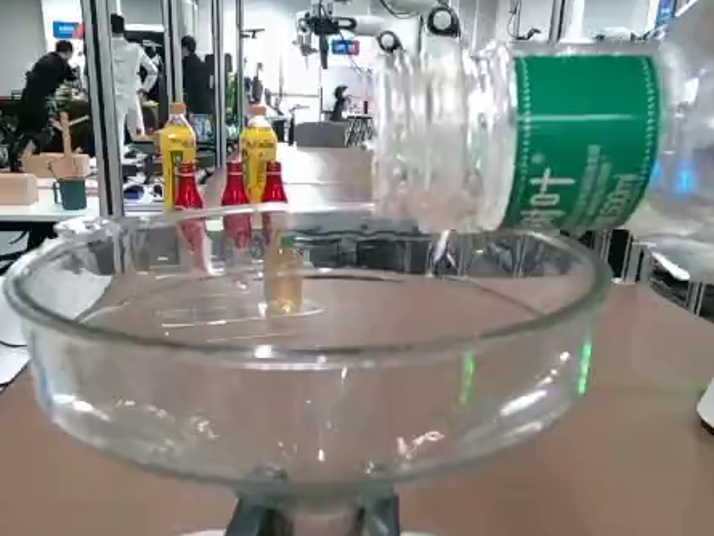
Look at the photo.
how much do we translate the arm in the plane at right angles to the fingers to target the drink located at 709,140
Measure in millimeters. -> 104 millimeters right and 93 millimeters up
If the gripper moves 11 millimeters in the direction it points, is it still short of the drink located at 709,140, or not? -> yes
